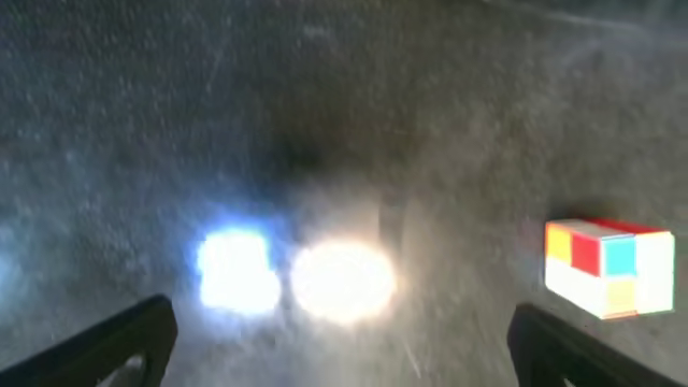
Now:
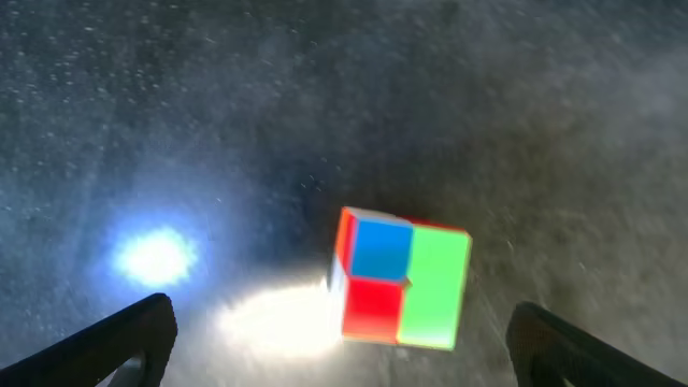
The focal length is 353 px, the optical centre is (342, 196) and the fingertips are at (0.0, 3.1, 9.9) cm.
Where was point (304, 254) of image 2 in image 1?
[526, 265]
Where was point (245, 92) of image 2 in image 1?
[467, 161]
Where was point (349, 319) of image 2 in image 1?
[607, 307]
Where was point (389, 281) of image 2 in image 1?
[626, 276]
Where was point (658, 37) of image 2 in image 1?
out of view
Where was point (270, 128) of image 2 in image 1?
[488, 182]
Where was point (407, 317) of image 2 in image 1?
[641, 297]
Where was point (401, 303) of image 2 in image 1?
[635, 289]
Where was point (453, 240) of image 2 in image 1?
[663, 239]
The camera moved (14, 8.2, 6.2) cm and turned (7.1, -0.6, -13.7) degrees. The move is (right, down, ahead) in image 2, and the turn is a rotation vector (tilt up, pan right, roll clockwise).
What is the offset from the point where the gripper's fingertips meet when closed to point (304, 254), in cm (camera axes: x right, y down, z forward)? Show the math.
In image 1: (526, 265)
Lens distortion: small
Corrected for the turn = (526, 265) rotated by (-7.1, 0.6, 13.7) degrees = (510, 357)
Parallax in x = 510 − 304 = 206 px
Pixels from centre = 510 − 342 = 168 px
Depth = (focal length × move right − pixels from centre × move ahead) / parallax = (353 × 14 − 168 × 6.2) / 206 = (4942 − 1041.6) / 206 = 3900.4 / 206 = 18.9 cm
Right of the camera = (x − centre x) × depth / focal length = (304 − 342) × 18.9 / 353 = -2.0 cm
Down from the camera = (y − centre y) × depth / focal length = (254 − 196) × 18.9 / 353 = 3.1 cm
From the fingertips = (right, down, depth) − fingertips = (-2.0, 3.1, 18.9) − (0.0, 3.1, 9.9) = (-2.0, 0.0, 9.0) cm
Would closing now pinch that exact spot? no
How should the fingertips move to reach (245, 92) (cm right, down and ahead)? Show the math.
In image 1: (467, 161)
Lens distortion: small
Corrected for the turn = (467, 161) rotated by (-7.1, 0.6, 13.7) degrees = (471, 236)
Parallax in x = 471 − 245 = 226 px
Pixels from centre = 471 − 342 = 129 px
Depth = (focal length × move right − pixels from centre × move ahead) / parallax = (353 × 14 − 129 × 6.2) / 226 = (4942 − 799.8) / 226 = 4142.2 / 226 = 18.3 cm
Right of the camera = (x − centre x) × depth / focal length = (245 − 342) × 18.3 / 353 = -5.0 cm
Down from the camera = (y − centre y) × depth / focal length = (92 − 196) × 18.3 / 353 = -5.4 cm
From the fingertips = (right, down, depth) − fingertips = (-5.0, -5.4, 18.3) − (0.0, 3.1, 9.9) = (-5.0, -8.5, 8.4) cm
Would closing now pinch that exact spot? no
